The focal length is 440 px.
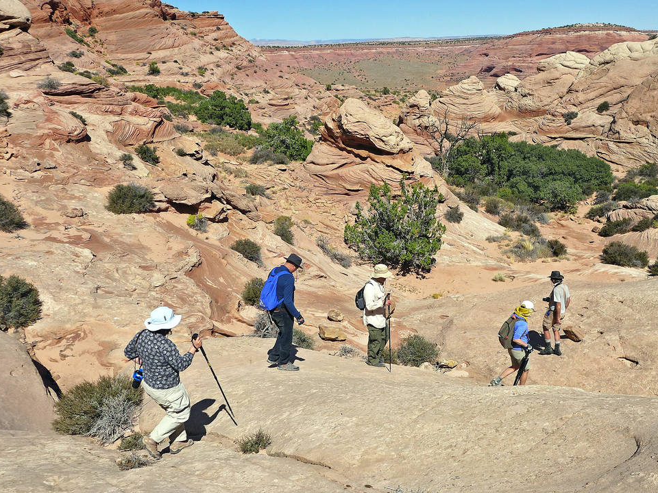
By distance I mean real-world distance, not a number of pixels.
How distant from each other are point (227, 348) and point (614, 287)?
29.0ft

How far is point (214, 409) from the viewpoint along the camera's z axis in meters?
5.66

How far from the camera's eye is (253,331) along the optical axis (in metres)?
9.35

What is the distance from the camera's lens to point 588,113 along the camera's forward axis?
3888 cm

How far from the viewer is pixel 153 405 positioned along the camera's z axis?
5.80 m

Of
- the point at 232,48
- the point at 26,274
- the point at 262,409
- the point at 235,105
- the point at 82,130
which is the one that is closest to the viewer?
the point at 262,409

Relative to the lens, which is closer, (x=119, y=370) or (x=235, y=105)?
(x=119, y=370)

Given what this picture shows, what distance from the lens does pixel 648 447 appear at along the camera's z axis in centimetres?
332

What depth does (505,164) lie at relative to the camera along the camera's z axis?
3007 cm

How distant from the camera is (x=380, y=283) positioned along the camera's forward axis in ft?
23.2

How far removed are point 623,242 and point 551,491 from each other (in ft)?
67.9

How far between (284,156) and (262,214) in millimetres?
6575

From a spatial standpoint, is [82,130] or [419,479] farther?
[82,130]

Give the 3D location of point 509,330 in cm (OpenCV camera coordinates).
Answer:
(277, 128, 656)

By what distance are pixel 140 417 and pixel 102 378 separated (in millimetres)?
894

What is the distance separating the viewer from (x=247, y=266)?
40.3ft

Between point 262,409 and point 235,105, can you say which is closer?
point 262,409

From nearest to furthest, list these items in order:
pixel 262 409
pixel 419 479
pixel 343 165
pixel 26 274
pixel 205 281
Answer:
1. pixel 419 479
2. pixel 262 409
3. pixel 26 274
4. pixel 205 281
5. pixel 343 165

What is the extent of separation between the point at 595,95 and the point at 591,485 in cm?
4663

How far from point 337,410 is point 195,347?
1.75 meters

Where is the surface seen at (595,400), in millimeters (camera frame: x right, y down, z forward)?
(2867, 1658, 4549)

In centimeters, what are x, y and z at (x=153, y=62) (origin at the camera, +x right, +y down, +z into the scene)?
(-1813, -1916, 4694)

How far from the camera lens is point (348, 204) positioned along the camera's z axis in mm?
20808
